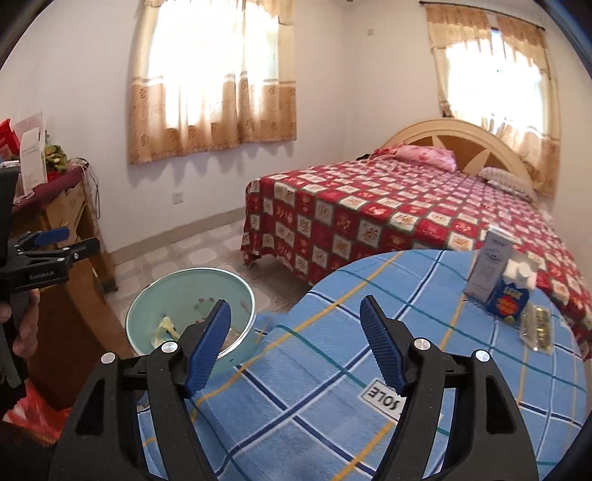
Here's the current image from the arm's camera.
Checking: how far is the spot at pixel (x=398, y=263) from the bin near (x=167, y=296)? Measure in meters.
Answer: 0.450 meters
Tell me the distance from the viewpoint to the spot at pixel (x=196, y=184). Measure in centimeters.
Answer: 170.7 centimeters
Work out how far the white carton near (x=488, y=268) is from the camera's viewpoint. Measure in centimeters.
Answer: 28.2 centimeters
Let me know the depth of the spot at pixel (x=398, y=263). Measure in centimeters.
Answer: 40.1 centimeters
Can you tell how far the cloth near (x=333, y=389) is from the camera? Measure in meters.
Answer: 0.199 meters
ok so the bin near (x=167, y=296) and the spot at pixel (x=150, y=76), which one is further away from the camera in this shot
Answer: the spot at pixel (x=150, y=76)
